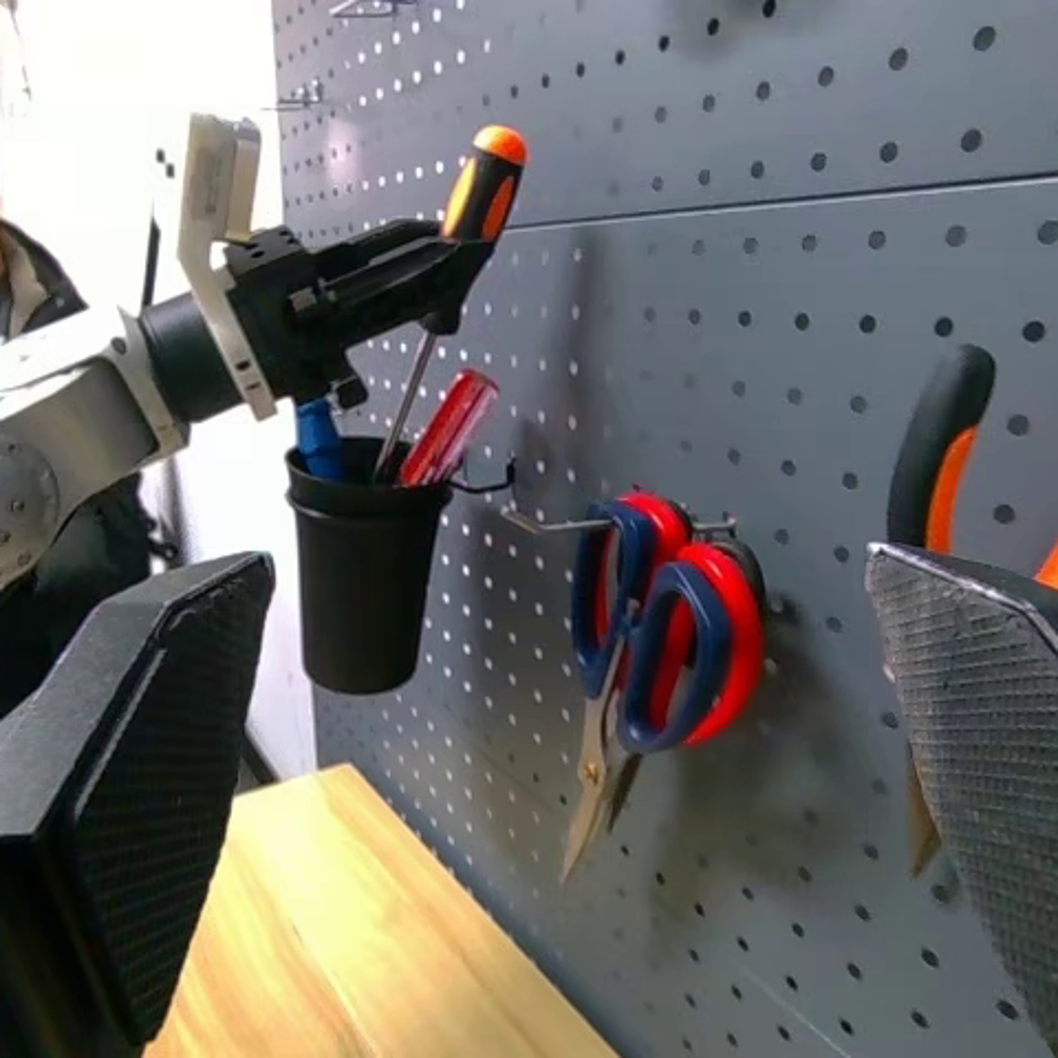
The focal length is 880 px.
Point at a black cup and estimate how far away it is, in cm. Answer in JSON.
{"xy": [366, 578], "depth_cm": 42.6}
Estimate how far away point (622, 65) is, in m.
0.340
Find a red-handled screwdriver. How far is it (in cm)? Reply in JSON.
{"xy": [446, 428], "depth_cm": 41.6}
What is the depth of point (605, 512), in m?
0.333
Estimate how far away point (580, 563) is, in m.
0.336
